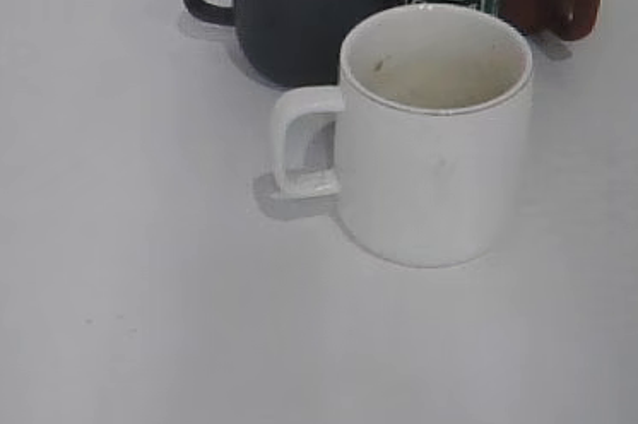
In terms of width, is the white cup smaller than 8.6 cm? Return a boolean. False
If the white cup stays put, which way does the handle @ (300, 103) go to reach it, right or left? right
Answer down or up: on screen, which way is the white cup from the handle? down
